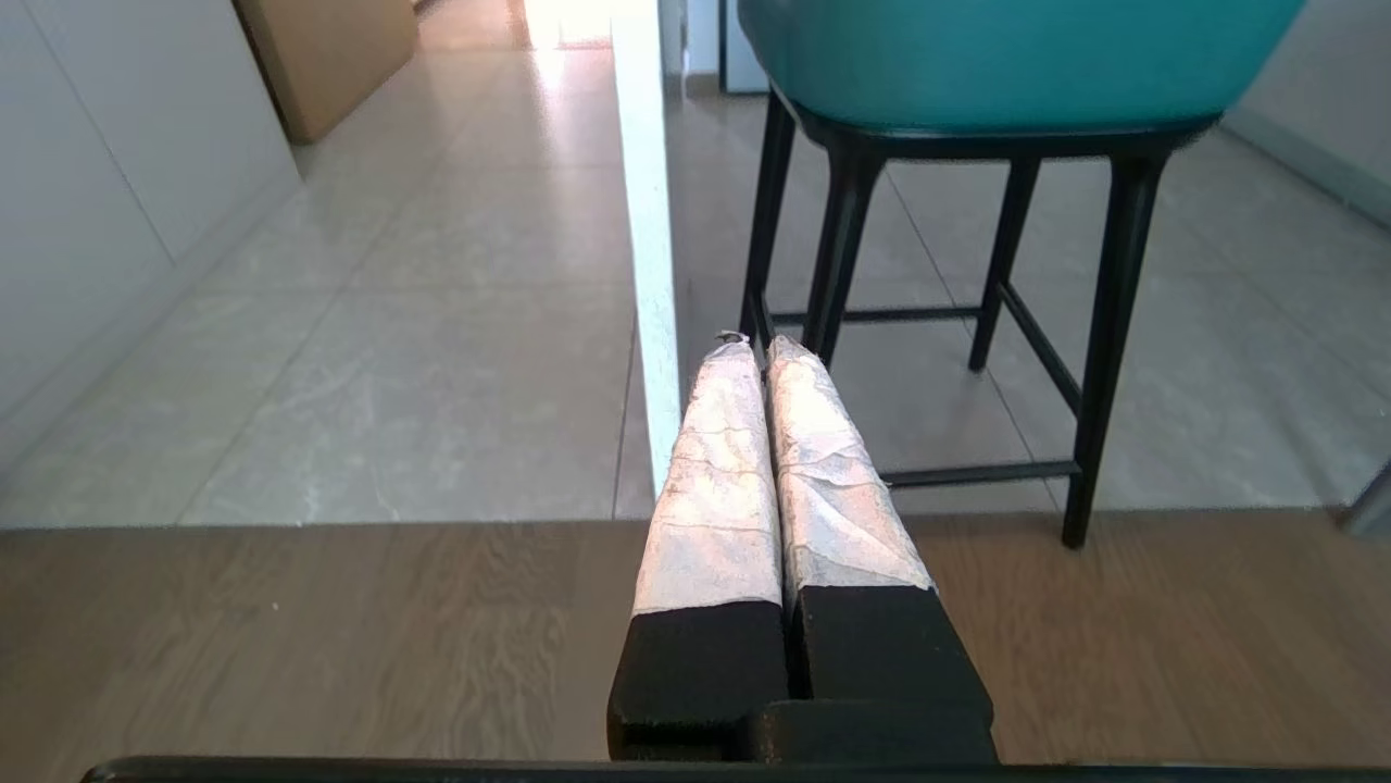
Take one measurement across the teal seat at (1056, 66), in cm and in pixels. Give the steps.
Actual span ≈ 38.3 cm
Edge pixels: (763, 66), (1261, 66)
Span in pixels = 1261 - 763 = 498 px
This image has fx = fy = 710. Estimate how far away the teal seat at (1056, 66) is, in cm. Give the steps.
Distance from the camera = focal length × actual span / span in pixels = 710 × 38.3 / 498 = 54.6 cm
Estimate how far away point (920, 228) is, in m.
1.601
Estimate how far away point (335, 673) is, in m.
0.813
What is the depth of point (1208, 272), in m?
1.430
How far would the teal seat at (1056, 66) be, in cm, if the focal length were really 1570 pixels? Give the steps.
Distance from the camera = focal length × actual span / span in pixels = 1570 × 38.3 / 498 = 120.7 cm
